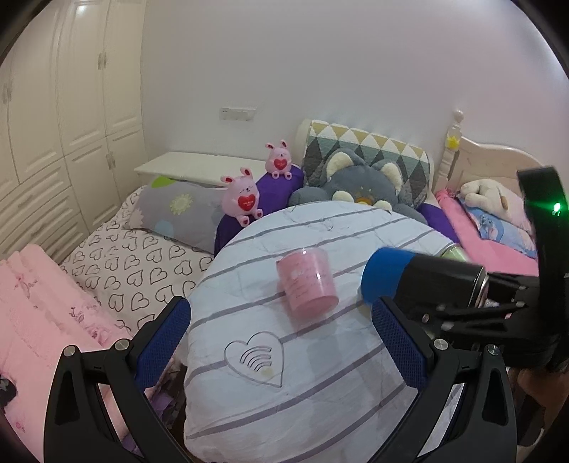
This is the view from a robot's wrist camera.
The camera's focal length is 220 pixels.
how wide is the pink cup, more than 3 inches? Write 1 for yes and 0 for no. 0
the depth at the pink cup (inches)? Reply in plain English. The range from the camera to the pink cup is 9.3 inches.
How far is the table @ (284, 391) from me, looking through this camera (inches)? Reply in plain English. The camera is separated from the table by 6.9 inches.
